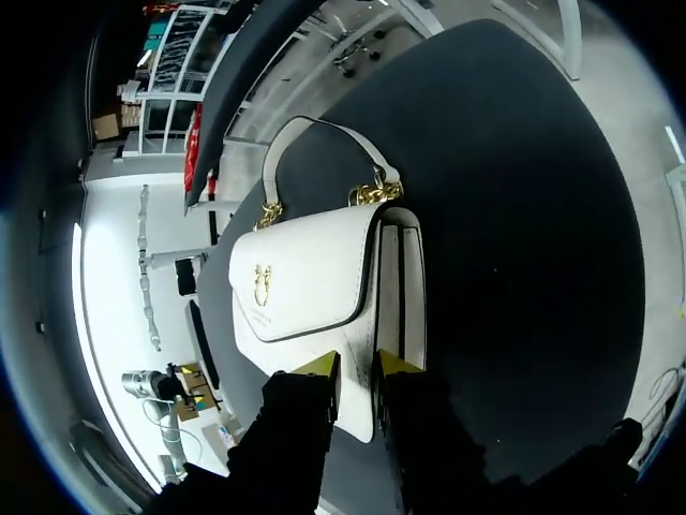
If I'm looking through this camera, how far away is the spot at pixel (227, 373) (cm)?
63.5 cm
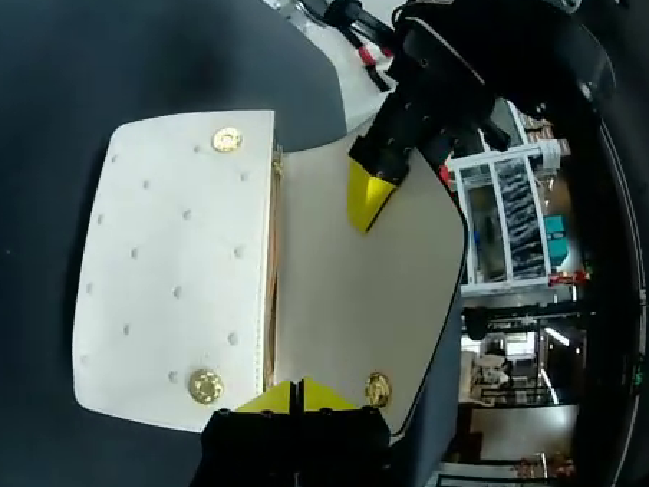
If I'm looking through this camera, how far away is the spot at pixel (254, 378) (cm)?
14.5 cm
